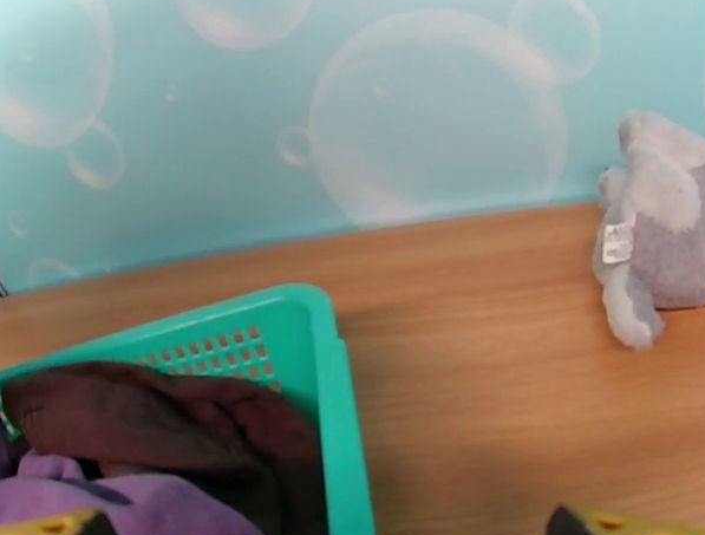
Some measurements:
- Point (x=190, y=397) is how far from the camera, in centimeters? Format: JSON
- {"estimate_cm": 28.2}
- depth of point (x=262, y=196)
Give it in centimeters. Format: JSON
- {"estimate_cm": 58.4}
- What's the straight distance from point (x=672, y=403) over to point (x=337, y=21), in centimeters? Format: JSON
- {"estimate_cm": 44.6}
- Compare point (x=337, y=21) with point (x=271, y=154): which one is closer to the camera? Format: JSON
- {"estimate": "point (x=337, y=21)"}
